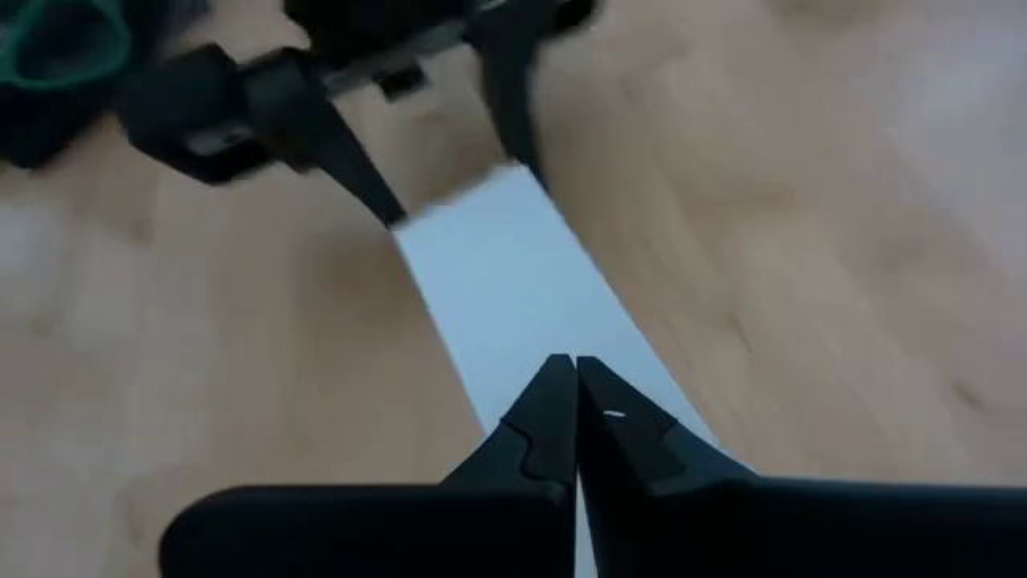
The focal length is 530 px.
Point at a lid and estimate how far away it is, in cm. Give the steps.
Position in the image: (499, 275)
Edge pixels: (469, 399), (615, 296)
Size in pixels = √((615 − 469)² + (399 − 296)²) = 179 px
Real size ≈ 5.3 cm
Depth = focal length × real size ÷ size in pixels = 530 × 5.3 ÷ 179 = 15.7 cm
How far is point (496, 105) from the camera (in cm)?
19.6
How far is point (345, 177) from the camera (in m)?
0.193
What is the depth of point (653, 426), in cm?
7.2
